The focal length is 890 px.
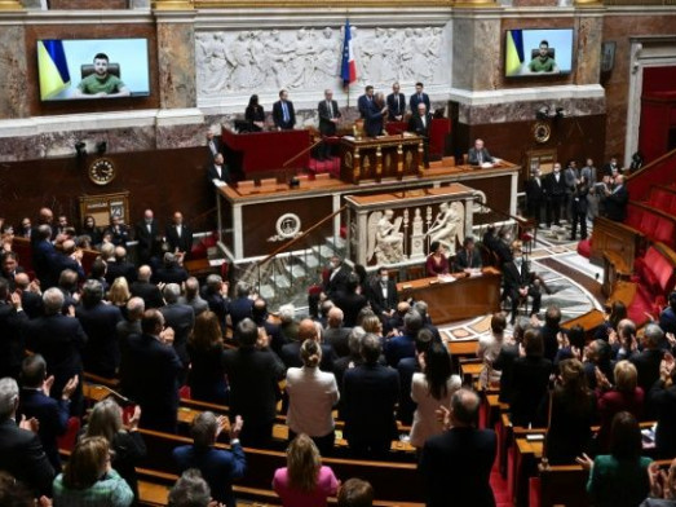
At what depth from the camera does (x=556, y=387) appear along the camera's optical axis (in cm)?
522

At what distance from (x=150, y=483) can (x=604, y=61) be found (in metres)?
14.8

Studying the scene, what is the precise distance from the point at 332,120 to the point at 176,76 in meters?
2.63

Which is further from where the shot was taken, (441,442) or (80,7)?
(80,7)

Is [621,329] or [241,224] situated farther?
[241,224]

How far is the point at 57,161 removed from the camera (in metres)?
13.5

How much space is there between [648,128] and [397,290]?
388 inches

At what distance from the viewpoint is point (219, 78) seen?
1469 cm

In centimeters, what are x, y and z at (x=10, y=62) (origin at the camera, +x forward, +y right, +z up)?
(1282, -466, 272)

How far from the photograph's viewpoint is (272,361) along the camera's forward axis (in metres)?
5.77

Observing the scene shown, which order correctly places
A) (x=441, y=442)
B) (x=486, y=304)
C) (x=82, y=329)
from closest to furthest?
(x=441, y=442) < (x=82, y=329) < (x=486, y=304)

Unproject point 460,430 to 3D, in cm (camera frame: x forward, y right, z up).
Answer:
(458, 64, -92)

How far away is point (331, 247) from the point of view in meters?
13.5

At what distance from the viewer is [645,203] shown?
50.0ft

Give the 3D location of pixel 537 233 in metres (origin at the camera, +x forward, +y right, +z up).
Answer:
(16.07, 3.64, 0.37)

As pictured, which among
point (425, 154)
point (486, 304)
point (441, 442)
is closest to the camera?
point (441, 442)

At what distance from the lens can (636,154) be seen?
17.9 meters

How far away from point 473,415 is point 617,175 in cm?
1111

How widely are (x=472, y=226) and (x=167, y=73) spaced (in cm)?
540

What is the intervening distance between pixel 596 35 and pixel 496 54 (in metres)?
2.30

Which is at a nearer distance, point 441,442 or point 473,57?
point 441,442

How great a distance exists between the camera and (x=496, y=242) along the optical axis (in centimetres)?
1244

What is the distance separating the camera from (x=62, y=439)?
6322 mm
